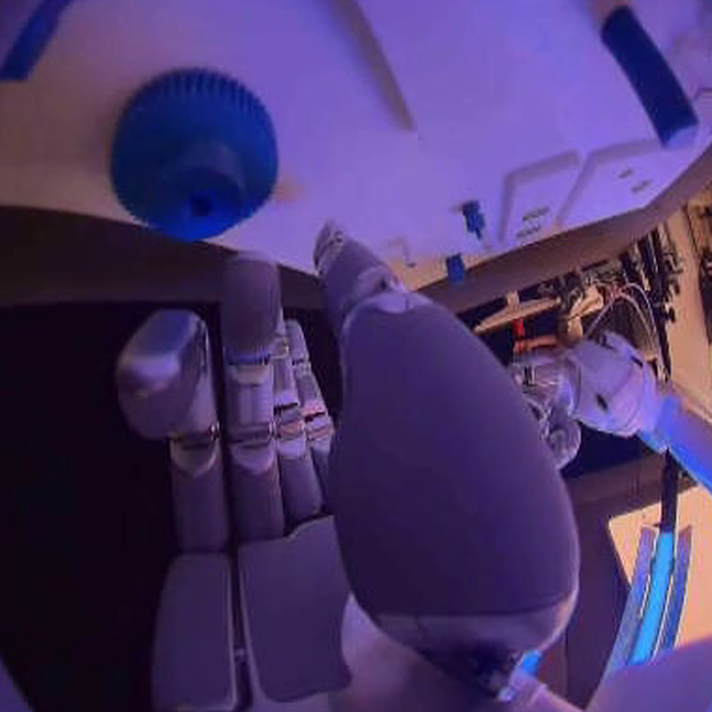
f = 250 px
Estimate how far from the lens the blue toothed gear located at [193, 152] is.

That's 5.5 cm.

What's the distance between pixel [400, 210] and pixel [390, 180]?

The distance is about 3.1 cm.

Camera-wise, pixel [400, 210] or pixel [238, 152], which is closer?

Going with pixel [238, 152].

How far off is pixel [298, 160] from whoever took this picture?

Roughly 9.5 cm.

What is the distance between the camera and pixel [390, 180]?

The depth is 12.3 cm.

depth of pixel [486, 154]

Estimated at 11.0 cm.

